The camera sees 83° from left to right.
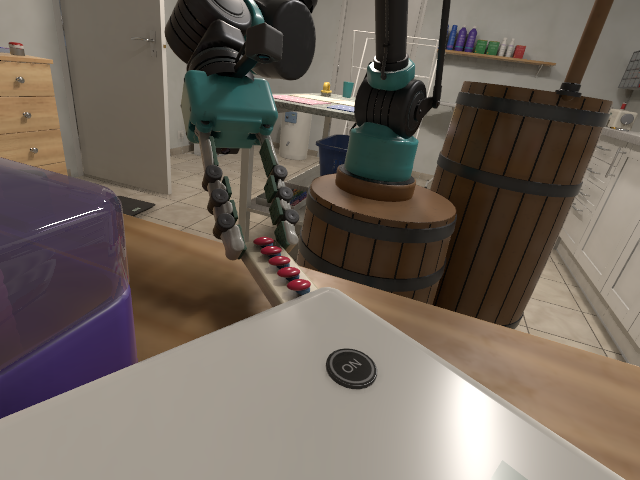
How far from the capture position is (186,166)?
3.469 m

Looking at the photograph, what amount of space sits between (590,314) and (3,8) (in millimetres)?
3751

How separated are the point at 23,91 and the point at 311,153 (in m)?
3.106

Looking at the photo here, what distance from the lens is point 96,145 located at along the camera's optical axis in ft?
8.991

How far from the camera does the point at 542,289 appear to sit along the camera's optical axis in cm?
215.8

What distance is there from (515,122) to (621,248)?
1.433 m

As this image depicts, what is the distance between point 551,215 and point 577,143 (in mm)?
180

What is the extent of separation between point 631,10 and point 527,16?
2.690 feet

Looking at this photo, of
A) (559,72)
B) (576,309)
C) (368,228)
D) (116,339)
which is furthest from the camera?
(559,72)

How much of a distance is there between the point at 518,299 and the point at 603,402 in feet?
2.788

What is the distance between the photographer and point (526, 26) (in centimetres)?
347.7

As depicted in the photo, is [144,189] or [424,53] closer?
[144,189]

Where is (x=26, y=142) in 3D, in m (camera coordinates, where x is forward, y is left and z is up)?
(2.001, 1.621, 0.538)

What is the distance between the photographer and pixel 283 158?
4.308 metres

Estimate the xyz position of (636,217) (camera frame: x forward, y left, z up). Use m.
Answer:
(1.738, -1.518, 0.108)

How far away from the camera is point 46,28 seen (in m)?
2.348

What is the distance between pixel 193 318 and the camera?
0.290 m

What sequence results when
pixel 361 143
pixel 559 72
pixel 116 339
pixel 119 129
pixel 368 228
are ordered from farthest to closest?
pixel 559 72, pixel 119 129, pixel 361 143, pixel 368 228, pixel 116 339

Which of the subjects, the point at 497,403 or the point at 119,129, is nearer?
the point at 497,403

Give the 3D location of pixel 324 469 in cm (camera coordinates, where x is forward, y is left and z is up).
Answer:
(9.2, -0.1, -5.9)

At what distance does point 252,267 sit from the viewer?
291 millimetres

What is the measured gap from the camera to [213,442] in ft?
0.311
